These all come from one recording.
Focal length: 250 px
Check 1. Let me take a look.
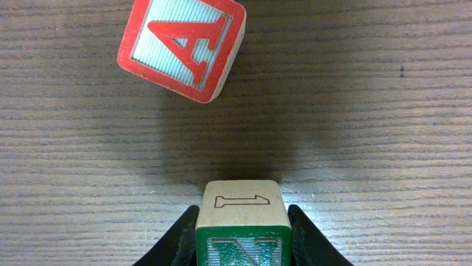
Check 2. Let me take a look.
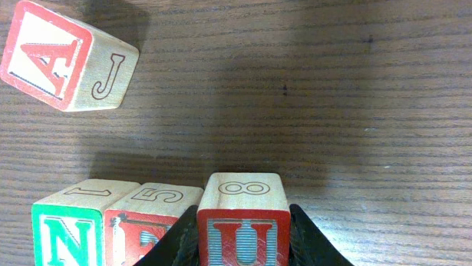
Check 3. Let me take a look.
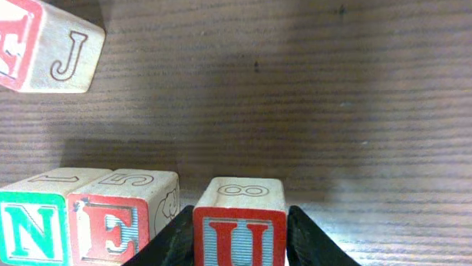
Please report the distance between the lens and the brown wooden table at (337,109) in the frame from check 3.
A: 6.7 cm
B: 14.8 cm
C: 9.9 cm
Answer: C
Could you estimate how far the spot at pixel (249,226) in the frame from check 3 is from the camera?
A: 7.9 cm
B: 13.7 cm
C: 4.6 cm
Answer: A
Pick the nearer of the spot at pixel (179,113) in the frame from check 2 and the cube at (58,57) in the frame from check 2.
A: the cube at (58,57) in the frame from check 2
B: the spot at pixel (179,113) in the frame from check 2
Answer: A
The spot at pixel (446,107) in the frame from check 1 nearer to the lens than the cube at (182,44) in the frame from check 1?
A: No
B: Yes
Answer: A
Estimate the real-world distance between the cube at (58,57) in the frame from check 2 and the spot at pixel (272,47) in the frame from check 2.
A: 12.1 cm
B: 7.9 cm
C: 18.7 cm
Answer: B
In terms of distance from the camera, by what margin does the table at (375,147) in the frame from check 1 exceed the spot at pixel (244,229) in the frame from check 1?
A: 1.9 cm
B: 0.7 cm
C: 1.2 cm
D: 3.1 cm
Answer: D
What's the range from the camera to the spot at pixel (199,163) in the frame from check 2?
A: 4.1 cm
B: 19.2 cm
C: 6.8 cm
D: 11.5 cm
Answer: D
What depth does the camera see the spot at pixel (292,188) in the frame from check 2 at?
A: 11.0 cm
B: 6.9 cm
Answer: A
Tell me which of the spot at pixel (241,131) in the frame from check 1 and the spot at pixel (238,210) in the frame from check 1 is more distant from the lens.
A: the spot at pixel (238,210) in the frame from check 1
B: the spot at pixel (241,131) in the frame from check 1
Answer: B
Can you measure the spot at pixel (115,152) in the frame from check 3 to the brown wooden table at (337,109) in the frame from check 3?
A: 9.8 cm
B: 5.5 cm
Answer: A
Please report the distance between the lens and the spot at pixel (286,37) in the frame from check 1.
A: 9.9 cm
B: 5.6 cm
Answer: A
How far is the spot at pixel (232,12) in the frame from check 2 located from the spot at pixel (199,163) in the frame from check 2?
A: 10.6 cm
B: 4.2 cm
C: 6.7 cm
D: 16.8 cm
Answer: C
